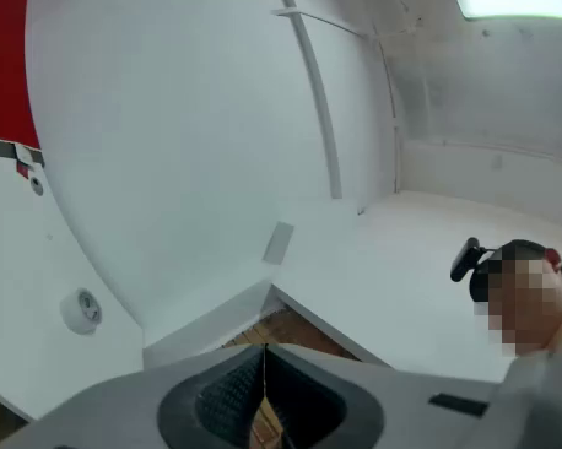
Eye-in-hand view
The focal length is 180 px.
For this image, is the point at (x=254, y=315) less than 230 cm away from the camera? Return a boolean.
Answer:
True
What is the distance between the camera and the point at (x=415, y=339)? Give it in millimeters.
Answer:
Approximately 519 mm
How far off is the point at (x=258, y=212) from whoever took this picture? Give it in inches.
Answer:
Approximately 38.0 in
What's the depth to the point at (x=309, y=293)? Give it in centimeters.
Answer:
Approximately 79.9 cm
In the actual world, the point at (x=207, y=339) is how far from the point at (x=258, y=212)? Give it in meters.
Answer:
Approximately 0.705 m
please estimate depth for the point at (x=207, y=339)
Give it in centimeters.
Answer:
Approximately 76.7 cm
